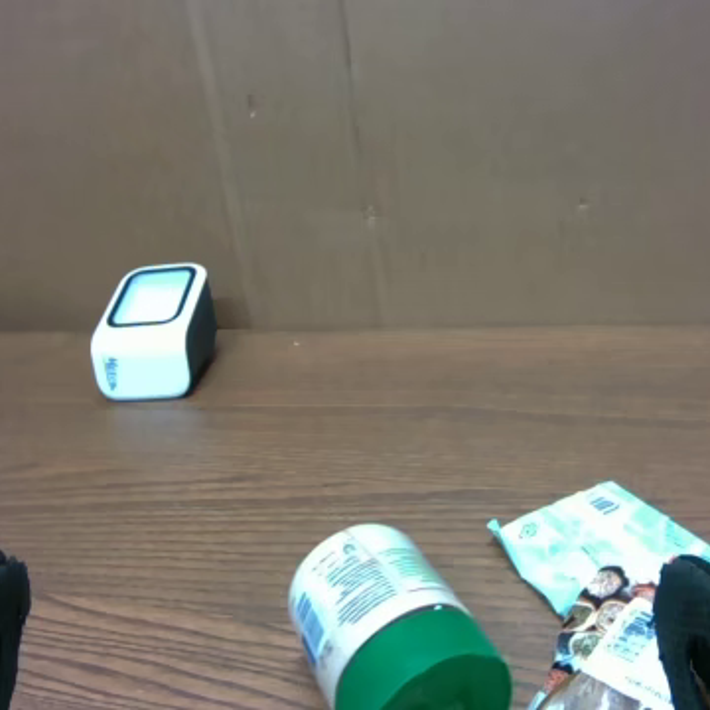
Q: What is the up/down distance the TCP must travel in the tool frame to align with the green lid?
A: Down 4.6 inches
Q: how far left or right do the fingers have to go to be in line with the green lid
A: Right 1.0 inches
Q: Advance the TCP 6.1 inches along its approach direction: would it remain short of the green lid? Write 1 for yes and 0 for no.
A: 0
